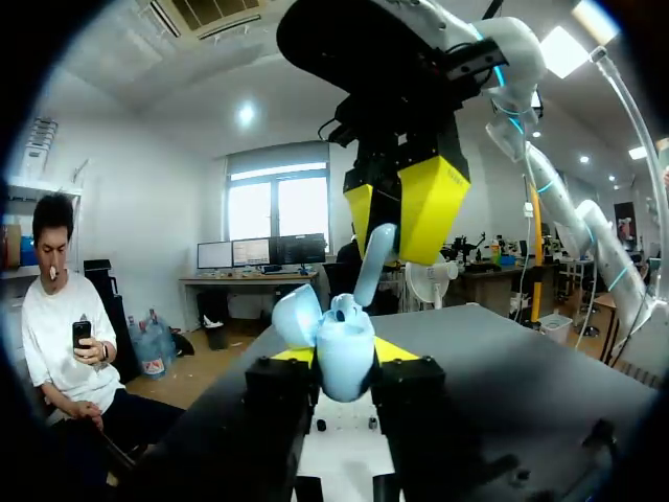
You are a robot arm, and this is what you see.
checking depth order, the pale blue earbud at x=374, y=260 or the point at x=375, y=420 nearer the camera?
It looks like the pale blue earbud at x=374, y=260 is nearer.
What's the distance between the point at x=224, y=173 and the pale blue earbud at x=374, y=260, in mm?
They're about 3571 millimeters apart.
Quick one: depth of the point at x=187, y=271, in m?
About 2.32 meters from the camera.
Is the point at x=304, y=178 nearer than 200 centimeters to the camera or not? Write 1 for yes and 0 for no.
0
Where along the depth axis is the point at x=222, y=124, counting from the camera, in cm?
I'd estimate 206 centimeters.
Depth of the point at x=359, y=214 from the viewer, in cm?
10 centimeters, roughly.
